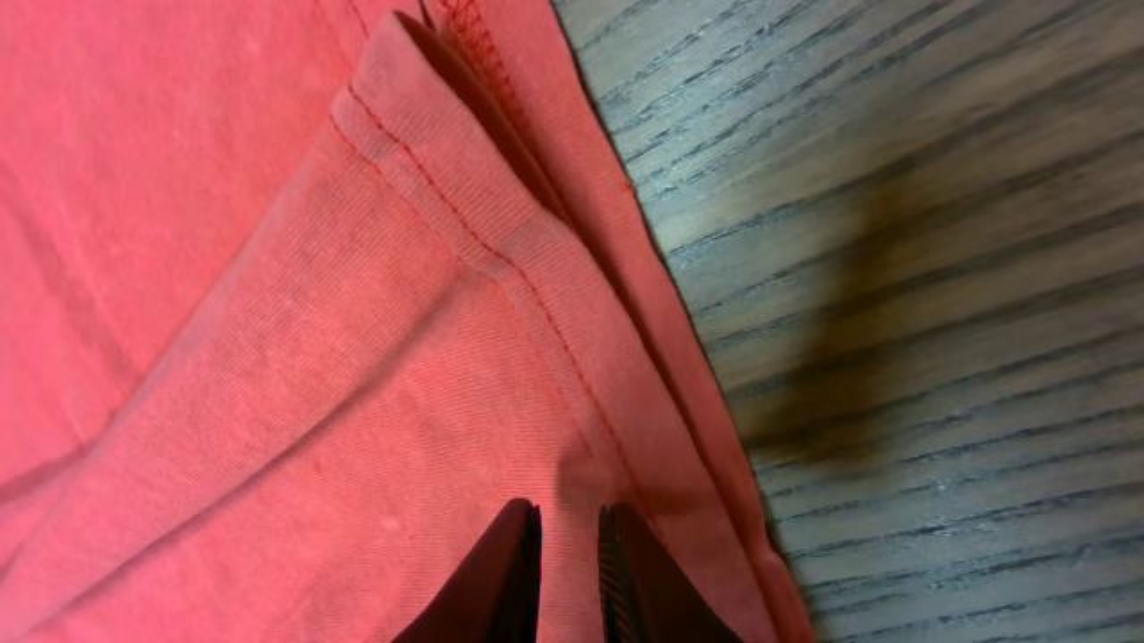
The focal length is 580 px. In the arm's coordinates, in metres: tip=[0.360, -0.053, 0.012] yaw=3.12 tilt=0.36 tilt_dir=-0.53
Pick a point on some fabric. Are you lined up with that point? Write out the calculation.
Fabric: pixel (347, 340)
Going straight down, the gripper lands at: (592, 484)
Error right in the picture: about -0.050 m
Error up in the picture: about 0.025 m
Picture right, in the arm's axes = (cos(yaw), sin(yaw)) = (cos(3.12), sin(3.12)) = (-1.000, 0.022)
Picture up, in the arm's axes = (-sin(yaw), cos(yaw)) = (-0.022, -1.000)
Move = error right * picture right + error up * picture up = -0.050 * (-1.000, 0.022) + 0.025 * (-0.022, -1.000) = (0.049, -0.026) m
Target = tip + move = (0.360, -0.053) + (0.049, -0.026) = (0.409, -0.079) m
Distance to move = sqrt(0.049^2 + (-0.026)^2) = 0.055 m
Lined up (within 0.02 m)? 0.055 >= 0.02, so no
